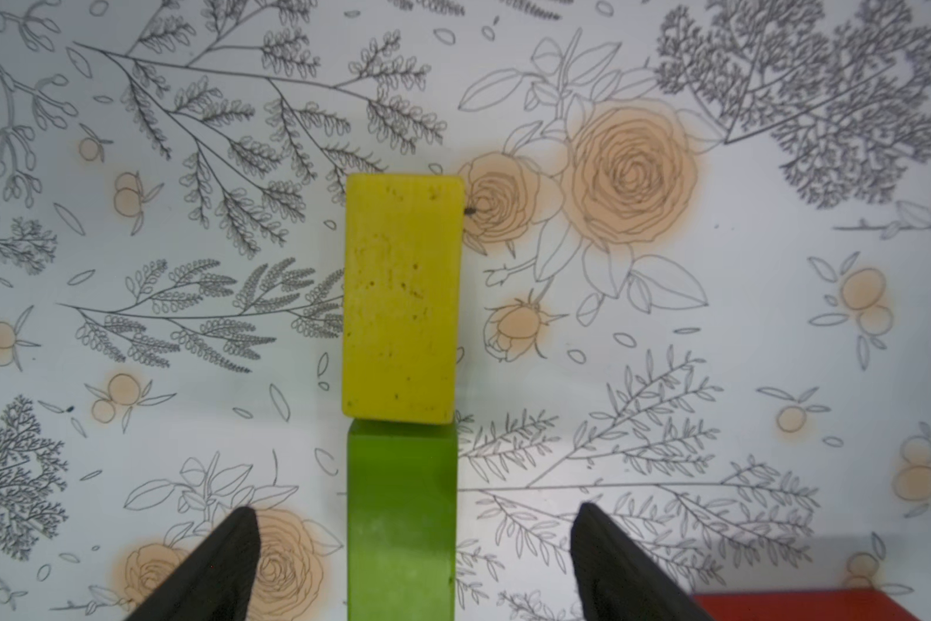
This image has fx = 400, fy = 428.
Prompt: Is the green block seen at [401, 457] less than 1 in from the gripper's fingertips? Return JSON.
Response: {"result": true}

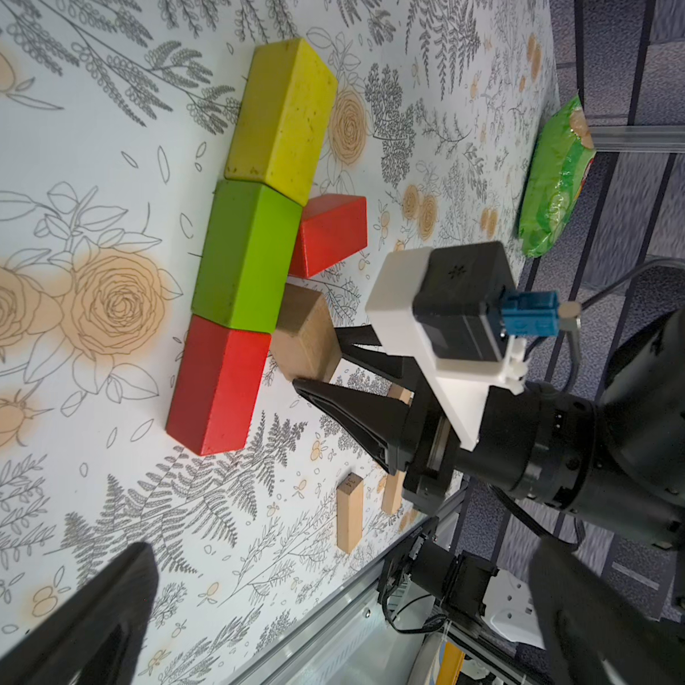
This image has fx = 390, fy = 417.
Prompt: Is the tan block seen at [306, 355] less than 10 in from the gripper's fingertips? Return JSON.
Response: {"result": true}

